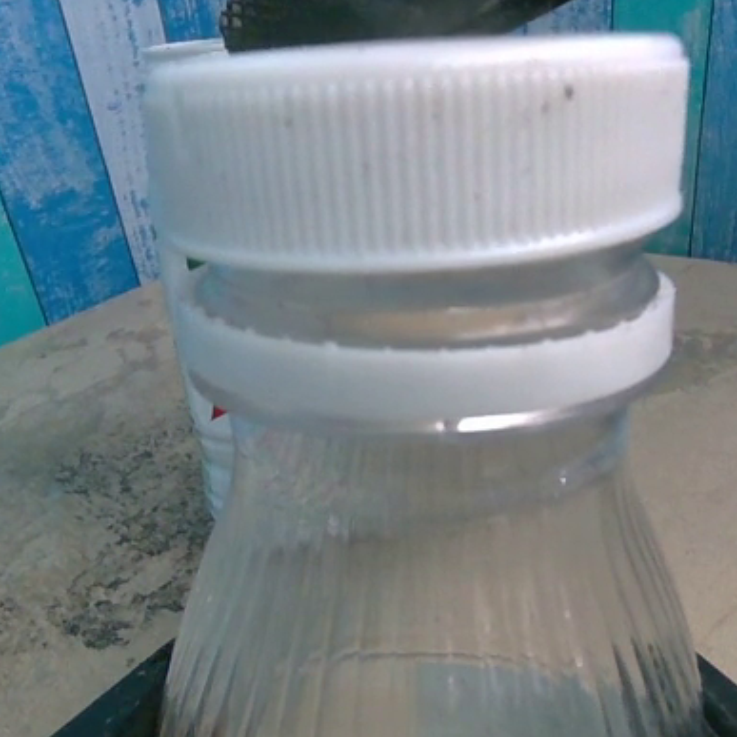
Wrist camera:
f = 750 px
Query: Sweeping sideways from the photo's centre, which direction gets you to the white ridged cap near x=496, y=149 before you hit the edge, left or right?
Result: right
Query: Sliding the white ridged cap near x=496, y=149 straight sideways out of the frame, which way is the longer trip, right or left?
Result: left
